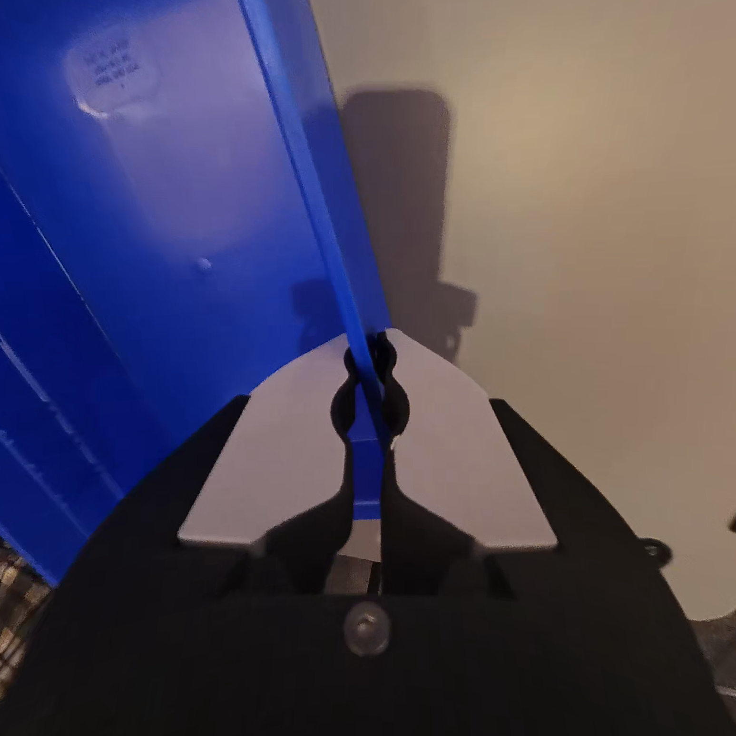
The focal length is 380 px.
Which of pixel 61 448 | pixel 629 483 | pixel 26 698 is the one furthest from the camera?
pixel 629 483

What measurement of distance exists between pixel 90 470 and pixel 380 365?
205 millimetres

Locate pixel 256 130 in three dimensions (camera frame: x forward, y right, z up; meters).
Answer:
(0.165, -0.048, 0.103)

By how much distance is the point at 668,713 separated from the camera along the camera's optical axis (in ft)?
0.143

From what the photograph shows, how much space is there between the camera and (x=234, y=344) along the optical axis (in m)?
0.224

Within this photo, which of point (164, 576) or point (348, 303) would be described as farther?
point (348, 303)

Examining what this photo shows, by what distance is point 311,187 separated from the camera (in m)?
0.085

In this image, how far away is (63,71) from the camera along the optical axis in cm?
17.0

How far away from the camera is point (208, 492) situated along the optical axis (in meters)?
0.071

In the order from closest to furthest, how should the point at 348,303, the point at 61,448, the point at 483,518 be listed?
the point at 483,518 → the point at 348,303 → the point at 61,448

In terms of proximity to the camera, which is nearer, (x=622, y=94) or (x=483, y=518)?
(x=483, y=518)

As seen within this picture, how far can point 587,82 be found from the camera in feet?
0.477

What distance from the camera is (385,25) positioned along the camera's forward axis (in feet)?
0.485

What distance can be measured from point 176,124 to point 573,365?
0.227 meters

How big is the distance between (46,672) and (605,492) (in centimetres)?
27.4

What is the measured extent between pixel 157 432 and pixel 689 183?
0.321m

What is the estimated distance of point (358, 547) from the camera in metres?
0.315

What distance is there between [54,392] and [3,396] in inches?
0.88

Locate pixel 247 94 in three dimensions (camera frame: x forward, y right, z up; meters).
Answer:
(0.159, -0.050, 0.115)

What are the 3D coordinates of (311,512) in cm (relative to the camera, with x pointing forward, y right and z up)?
(6.8, -1.0, -2.5)

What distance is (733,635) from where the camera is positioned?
1.392 meters

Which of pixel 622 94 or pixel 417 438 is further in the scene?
pixel 622 94

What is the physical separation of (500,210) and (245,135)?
0.388 feet
